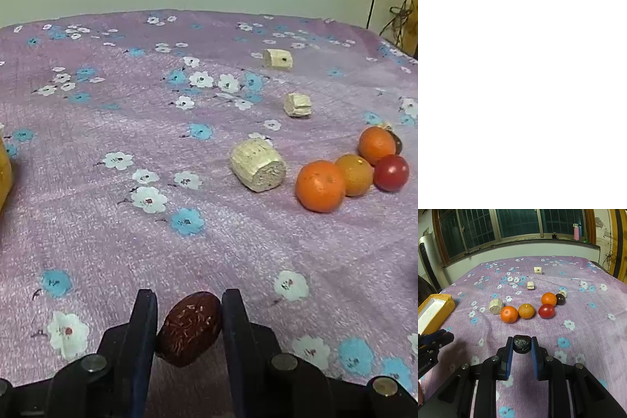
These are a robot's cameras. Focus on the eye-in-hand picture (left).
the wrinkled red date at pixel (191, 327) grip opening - 0.7 inches
